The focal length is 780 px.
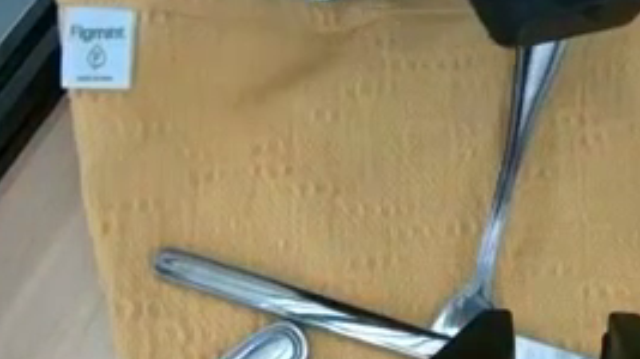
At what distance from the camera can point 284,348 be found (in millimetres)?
270

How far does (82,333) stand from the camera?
0.289 m

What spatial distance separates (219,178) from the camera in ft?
0.974

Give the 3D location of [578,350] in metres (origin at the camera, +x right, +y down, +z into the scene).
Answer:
(0.090, 0.060, 0.256)

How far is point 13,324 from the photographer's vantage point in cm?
29.4

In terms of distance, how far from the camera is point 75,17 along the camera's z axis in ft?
0.950

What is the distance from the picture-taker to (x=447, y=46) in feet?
1.007

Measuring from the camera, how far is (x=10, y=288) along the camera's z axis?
0.299 m

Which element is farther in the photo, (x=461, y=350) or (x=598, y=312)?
(x=598, y=312)

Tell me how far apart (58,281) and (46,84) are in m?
0.075

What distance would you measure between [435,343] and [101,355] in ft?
0.382

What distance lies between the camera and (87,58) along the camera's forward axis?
0.950 feet

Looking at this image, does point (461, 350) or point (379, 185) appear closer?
point (461, 350)

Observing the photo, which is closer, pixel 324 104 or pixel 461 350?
pixel 461 350

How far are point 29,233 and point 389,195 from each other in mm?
132

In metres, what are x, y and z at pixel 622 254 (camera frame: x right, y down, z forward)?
(0.109, 0.027, 0.266)

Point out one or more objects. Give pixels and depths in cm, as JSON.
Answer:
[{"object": "table knife", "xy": [320, 317], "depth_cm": 27.3}]

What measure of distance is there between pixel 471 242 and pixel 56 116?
166 millimetres
